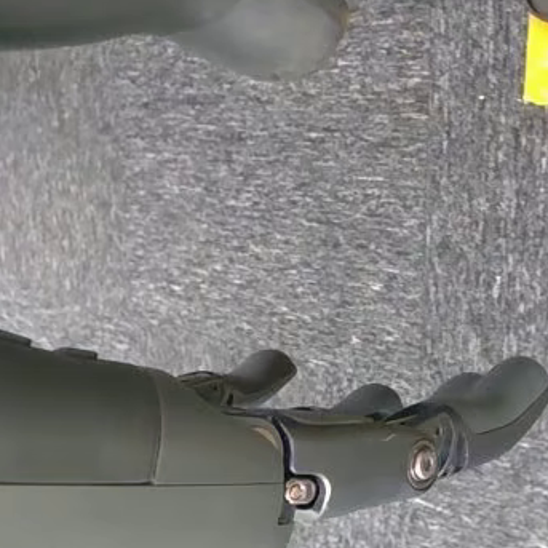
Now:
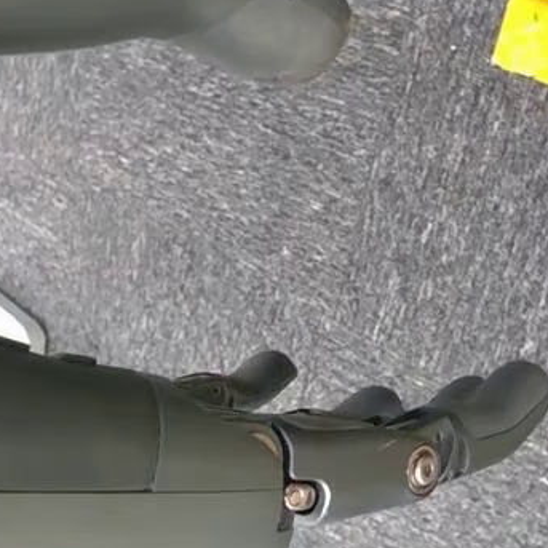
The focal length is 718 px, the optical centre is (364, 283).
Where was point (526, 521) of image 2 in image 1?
out of view
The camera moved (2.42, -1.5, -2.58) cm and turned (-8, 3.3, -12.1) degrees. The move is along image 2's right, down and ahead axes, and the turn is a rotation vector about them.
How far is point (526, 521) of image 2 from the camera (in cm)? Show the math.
Same point in image 1: out of view, so can't triangulate
Estimated depth ~ 54.0 cm
